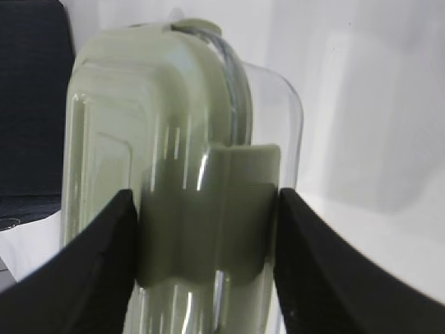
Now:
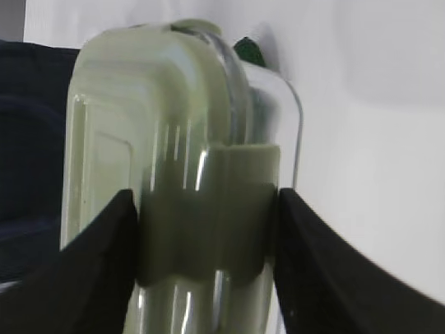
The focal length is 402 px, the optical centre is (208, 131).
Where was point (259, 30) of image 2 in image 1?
hidden
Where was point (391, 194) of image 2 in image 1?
hidden
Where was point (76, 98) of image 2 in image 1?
moved
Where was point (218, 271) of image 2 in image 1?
moved
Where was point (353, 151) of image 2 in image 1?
hidden
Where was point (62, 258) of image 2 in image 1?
on the gripper
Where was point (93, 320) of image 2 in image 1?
on the gripper
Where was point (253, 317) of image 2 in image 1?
moved
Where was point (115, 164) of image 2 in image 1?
moved
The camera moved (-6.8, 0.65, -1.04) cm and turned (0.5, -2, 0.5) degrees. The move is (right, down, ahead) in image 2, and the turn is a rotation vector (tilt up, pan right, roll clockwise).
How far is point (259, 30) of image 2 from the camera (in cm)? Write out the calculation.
Match in image 1: hidden, so can't triangulate
Estimated depth ≈ 34.5 cm
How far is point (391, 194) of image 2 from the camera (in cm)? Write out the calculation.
Match in image 1: hidden, so can't triangulate
Estimated depth ≈ 26.0 cm
